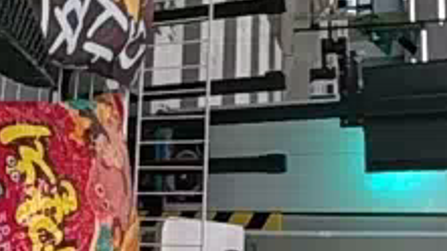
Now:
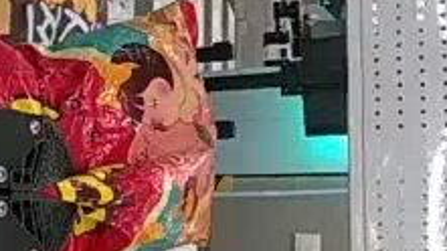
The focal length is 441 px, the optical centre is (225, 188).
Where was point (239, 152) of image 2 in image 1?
[290, 188]
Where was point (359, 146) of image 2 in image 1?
out of view
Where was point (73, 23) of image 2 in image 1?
[108, 13]
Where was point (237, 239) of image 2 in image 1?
out of view
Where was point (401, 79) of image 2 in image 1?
out of view
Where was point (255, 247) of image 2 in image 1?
out of view
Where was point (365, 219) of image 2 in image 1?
out of view
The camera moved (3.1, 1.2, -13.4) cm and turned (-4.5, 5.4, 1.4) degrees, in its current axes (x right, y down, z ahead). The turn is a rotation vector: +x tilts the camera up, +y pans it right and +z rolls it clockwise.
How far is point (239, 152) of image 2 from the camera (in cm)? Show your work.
Same point in image 1: (290, 188)
Lens distortion: small
With the camera's turn undone = (290, 188) rotated by (4.5, -5.4, -1.4) degrees = (248, 152)
Shift in x = 248 - 239 = 9 px, too small to triangulate
Estimated depth ≈ 222.1 cm
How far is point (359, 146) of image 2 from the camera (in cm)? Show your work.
Same point in image 1: out of view, so can't triangulate
Estimated depth ≈ 52.5 cm
